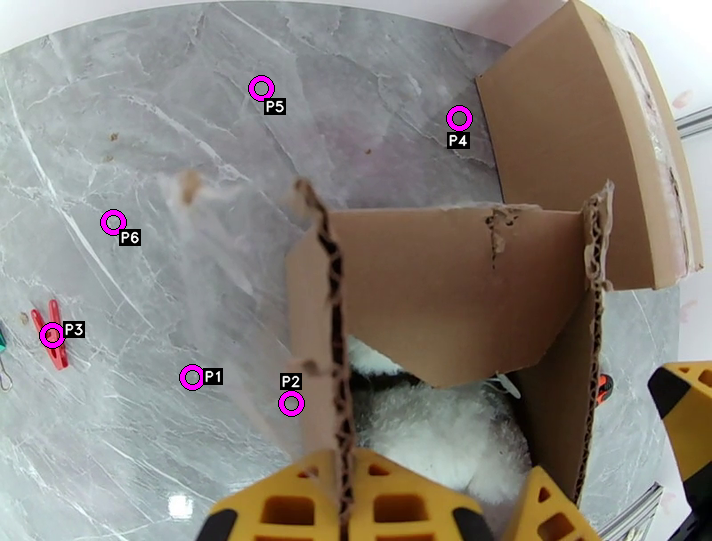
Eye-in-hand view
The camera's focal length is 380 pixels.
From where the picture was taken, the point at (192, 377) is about 263 millimeters away.
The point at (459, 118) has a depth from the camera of 331 millimeters.
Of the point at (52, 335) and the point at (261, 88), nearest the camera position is the point at (52, 335).
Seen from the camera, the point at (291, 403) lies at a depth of 280 millimeters.
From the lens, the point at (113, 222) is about 251 millimeters away.
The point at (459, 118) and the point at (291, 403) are 301 millimeters apart.
